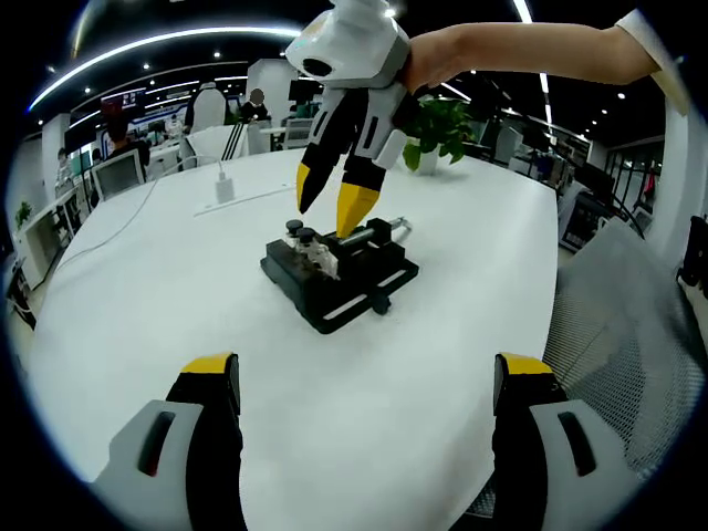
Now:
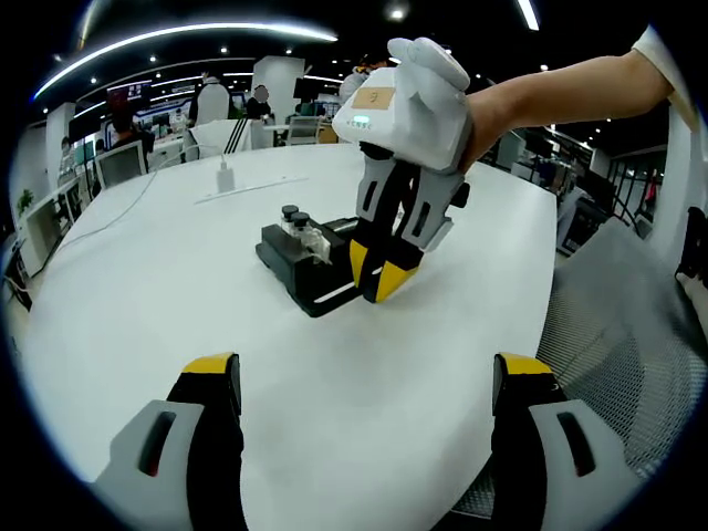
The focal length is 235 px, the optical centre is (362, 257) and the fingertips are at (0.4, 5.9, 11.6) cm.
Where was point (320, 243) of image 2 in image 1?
[327, 259]
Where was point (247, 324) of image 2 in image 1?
[252, 339]
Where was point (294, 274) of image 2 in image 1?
[303, 292]
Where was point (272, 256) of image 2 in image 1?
[279, 272]
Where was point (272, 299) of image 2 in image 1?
[280, 315]
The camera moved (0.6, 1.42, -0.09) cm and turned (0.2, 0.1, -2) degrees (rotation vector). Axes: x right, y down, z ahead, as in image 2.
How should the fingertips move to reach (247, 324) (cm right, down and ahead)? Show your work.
Match in image 1: (252, 339)
Lens distortion: too large to triangulate
Estimated depth ≈ 18.1 cm
Right of the camera ≈ -10.0 cm
Down from the camera ≈ 5.8 cm
Offset = (right, down, depth) − fingertips = (-10.0, 5.8, 18.1) − (0.4, 5.9, 11.6) = (-10.4, -0.1, 6.5) cm
Would the fingertips close on that exact spot? no
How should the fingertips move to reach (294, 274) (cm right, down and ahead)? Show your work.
Match in image 1: (303, 292)
Lens distortion: small
Without the rotation = (303, 292) rotated by (-0.2, -0.1, 2) degrees = (301, 291)
Parallax in y = 291 − 274 = 17 px
Pixels from centre = 291 − 257 = 34 px
Depth = (focal length × move down − pixels from centre × move ahead) ÷ parallax = (235 × 1.42 − 34 × (-0.09)) ÷ 17 = (333.7 − (-3.06)) ÷ 17 = 336.76 ÷ 17 = 19.8 cm
Right of the camera ≈ -5.9 cm
Down from the camera ≈ 1.5 cm
Offset = (right, down, depth) − fingertips = (-5.9, 1.5, 19.8) − (0.4, 5.9, 11.6) = (-6.3, -4.4, 8.2) cm
Would the fingertips close on that exact spot? no
